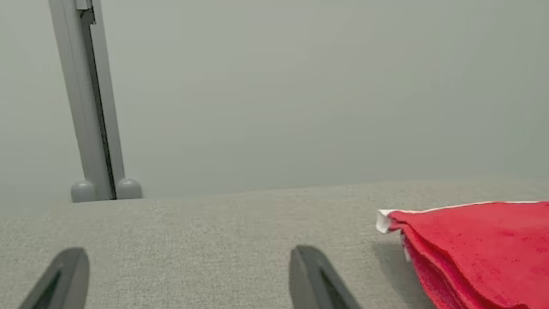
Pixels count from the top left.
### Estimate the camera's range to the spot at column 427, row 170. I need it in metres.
0.834 m

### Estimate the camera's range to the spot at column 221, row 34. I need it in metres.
0.720 m

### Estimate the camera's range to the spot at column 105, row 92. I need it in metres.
0.719 m

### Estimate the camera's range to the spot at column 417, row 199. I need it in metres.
0.440 m

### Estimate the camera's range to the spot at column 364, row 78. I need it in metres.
0.771 m

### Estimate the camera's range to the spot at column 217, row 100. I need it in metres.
0.749 m

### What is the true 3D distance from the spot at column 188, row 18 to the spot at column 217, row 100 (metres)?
0.121 m

